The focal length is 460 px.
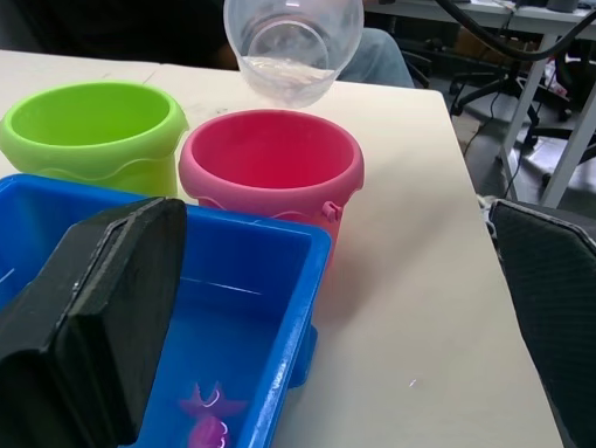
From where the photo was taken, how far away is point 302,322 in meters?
0.186

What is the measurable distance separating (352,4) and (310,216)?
0.164 m

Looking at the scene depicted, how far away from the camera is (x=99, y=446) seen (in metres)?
0.066

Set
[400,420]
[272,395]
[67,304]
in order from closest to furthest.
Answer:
[67,304] < [272,395] < [400,420]

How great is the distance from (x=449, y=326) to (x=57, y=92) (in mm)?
318

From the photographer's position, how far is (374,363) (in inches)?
10.43

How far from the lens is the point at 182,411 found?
0.218 meters

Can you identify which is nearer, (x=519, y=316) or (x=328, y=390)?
(x=519, y=316)

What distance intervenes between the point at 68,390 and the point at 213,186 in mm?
197

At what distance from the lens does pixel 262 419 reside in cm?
15.2

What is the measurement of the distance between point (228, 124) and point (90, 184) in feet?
0.312

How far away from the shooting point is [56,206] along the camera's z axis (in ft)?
0.859

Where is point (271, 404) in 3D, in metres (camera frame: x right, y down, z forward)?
(-0.009, 0.062, 0.157)

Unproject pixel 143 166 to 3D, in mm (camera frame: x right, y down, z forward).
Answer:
(-96, -35, 287)

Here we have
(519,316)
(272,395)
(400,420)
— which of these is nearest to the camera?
(519,316)

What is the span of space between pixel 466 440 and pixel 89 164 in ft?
0.843

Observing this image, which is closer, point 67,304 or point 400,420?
point 67,304

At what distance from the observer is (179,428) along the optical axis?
0.689 feet

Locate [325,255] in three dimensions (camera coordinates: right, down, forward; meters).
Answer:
(0.013, 0.015, 0.219)

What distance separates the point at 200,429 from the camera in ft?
0.688

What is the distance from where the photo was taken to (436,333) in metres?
0.285

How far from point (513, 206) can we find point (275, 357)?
0.370 feet

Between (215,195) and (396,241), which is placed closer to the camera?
(215,195)
